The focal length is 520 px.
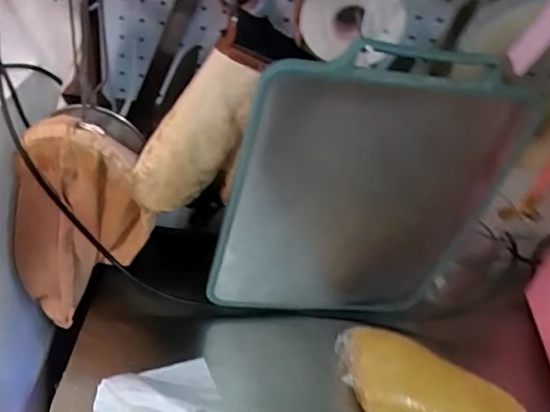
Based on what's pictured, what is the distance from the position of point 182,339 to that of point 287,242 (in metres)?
0.24

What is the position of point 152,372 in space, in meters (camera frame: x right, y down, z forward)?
(-0.141, 0.190, 0.606)

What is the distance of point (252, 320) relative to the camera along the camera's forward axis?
740 millimetres

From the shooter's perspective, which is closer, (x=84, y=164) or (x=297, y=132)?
(x=297, y=132)

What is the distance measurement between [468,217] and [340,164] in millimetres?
188

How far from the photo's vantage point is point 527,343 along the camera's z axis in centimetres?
76.8

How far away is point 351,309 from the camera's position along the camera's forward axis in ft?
2.39

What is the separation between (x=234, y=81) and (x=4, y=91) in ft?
0.96

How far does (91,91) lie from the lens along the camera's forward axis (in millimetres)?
577

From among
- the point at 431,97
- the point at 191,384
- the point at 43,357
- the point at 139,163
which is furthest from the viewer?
the point at 43,357

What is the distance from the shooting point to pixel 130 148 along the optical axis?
1.926 ft

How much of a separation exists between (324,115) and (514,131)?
0.643 ft

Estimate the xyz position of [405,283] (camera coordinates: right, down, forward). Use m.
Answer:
(0.167, 0.099, 0.705)

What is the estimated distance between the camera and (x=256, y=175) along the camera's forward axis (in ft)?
1.74

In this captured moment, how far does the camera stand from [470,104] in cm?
50.1

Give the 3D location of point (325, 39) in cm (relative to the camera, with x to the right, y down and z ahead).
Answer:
(5.5, -18.2, 56.5)

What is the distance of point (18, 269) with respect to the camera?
65.2 centimetres

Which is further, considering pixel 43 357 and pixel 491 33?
pixel 43 357

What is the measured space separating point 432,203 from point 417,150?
8.6cm

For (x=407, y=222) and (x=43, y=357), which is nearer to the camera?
(x=407, y=222)

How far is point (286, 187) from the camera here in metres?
0.55

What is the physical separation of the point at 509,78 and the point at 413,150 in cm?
10.5

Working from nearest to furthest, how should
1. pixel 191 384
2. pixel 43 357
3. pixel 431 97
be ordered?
pixel 431 97
pixel 191 384
pixel 43 357
